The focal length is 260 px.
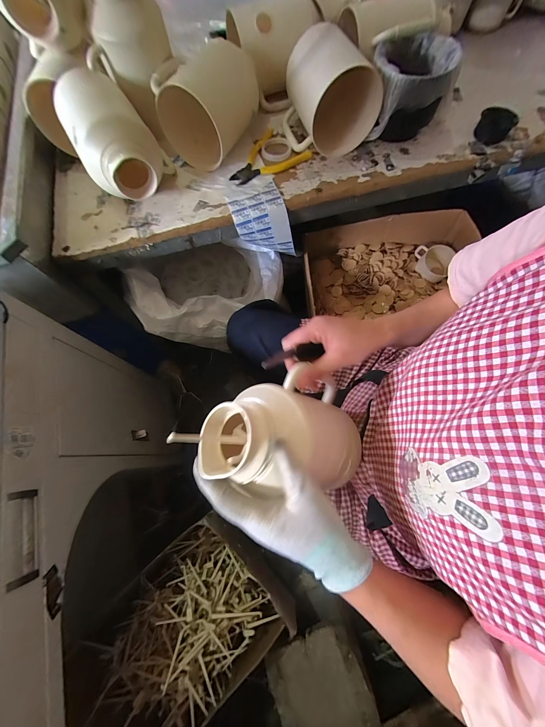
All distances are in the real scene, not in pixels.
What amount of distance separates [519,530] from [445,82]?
2.259 feet

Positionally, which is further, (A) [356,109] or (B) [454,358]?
(A) [356,109]

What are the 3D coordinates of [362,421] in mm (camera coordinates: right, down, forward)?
(147, 94, 419)

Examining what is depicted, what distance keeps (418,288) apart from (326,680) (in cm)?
93.9

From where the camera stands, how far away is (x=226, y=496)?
0.25 metres

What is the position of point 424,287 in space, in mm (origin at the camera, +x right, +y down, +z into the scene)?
(429, -213, 728)

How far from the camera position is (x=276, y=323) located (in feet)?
1.76

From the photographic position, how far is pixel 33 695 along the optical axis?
29.7 centimetres

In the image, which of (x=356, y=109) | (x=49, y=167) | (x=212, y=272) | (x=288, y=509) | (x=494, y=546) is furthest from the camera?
(x=212, y=272)

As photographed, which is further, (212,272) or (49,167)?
(212,272)

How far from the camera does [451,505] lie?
209 mm

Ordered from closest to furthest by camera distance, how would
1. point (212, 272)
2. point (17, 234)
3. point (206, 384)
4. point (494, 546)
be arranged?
1. point (494, 546)
2. point (17, 234)
3. point (212, 272)
4. point (206, 384)

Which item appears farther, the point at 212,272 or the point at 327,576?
the point at 212,272

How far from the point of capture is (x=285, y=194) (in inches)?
20.37

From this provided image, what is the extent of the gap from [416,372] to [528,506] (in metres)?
0.14

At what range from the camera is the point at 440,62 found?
1.569 feet

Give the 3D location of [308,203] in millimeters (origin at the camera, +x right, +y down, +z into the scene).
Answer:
(74, -322, 523)

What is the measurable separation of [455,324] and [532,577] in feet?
0.67

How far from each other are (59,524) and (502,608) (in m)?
0.53

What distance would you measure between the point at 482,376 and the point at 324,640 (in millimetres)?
689

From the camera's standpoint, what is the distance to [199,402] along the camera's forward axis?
106.2 cm

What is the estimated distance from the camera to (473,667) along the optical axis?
0.22 m

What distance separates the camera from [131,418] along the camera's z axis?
68.6 cm
